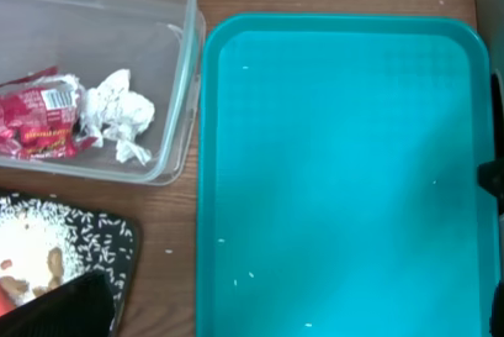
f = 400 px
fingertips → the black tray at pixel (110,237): 359mm
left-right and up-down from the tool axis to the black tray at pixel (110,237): left 192mm / down 177mm
